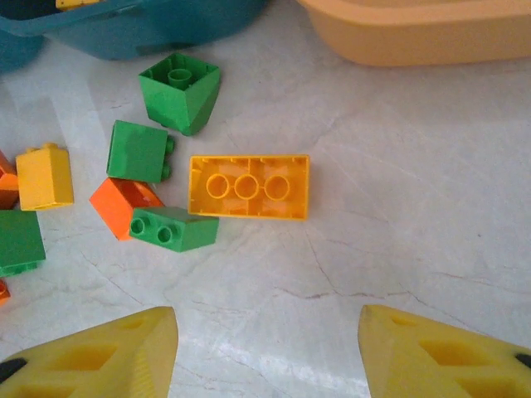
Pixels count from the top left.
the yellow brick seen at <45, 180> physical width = 3.5 cm.
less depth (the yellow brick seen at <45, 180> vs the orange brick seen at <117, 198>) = The orange brick.
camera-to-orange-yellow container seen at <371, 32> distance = 11.4 cm.
